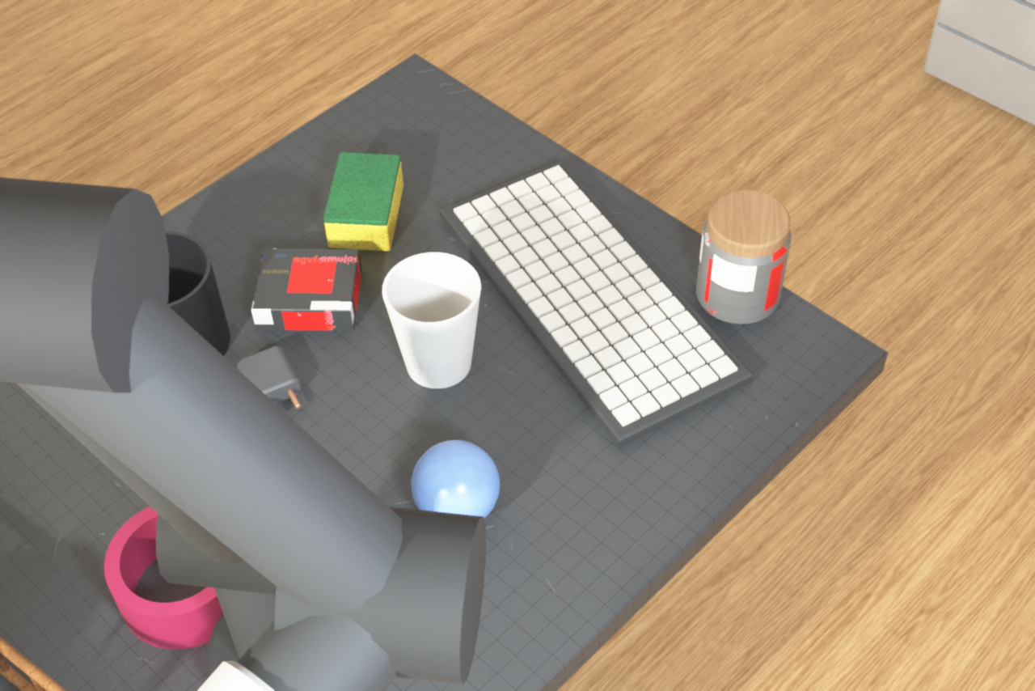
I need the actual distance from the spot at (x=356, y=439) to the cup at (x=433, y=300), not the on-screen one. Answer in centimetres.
about 13.2 centimetres
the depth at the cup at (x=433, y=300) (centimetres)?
about 116.9 centimetres
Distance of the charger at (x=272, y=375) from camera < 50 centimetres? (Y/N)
N
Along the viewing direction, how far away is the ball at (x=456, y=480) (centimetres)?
about 103.3 centimetres
